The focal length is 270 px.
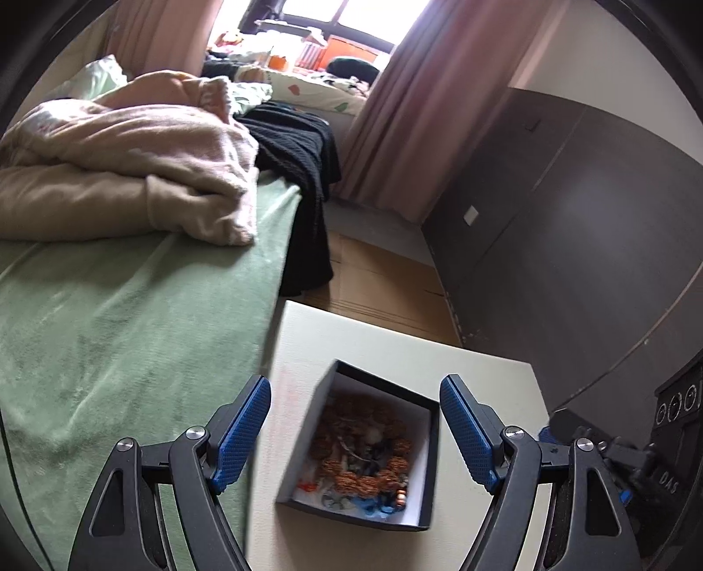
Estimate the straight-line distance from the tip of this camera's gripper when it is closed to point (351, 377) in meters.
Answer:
0.08

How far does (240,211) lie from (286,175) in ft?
0.77

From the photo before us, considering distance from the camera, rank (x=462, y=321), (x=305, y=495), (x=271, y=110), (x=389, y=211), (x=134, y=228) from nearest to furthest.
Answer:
(x=305, y=495), (x=134, y=228), (x=271, y=110), (x=462, y=321), (x=389, y=211)

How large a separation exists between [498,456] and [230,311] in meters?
0.27

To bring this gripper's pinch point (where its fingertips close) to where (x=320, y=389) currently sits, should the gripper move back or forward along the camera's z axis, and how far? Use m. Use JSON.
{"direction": "forward", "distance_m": 0.073}

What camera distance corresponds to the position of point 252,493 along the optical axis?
0.16m

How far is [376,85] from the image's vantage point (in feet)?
3.29

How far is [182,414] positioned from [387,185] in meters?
1.54

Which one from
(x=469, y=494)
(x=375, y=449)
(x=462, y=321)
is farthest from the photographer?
(x=462, y=321)

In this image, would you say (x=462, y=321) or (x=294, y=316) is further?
(x=462, y=321)

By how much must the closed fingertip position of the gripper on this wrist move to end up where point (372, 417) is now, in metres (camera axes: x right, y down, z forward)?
(0.017, 0.062, 0.087)

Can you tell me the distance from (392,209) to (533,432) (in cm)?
157.3

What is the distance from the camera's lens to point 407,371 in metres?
0.30

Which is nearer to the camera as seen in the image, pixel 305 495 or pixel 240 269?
pixel 305 495

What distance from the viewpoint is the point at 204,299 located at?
0.26 meters

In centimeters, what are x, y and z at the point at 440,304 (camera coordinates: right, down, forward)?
(40.7, -0.4, 123.1)

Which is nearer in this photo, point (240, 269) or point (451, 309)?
point (240, 269)

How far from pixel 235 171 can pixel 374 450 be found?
0.39m

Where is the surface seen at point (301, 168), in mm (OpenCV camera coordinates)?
(-118, -307, 546)

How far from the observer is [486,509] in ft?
0.68

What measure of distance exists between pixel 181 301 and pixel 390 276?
3.453 feet

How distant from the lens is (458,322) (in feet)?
3.82

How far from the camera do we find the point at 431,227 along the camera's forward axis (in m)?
1.60

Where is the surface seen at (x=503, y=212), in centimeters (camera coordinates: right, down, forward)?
(65.9, -41.0, 101.1)

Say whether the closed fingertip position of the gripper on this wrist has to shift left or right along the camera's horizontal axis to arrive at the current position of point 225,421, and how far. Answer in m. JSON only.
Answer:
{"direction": "left", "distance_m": 0.039}

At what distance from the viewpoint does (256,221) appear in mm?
387

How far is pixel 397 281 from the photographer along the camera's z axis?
3.989 ft
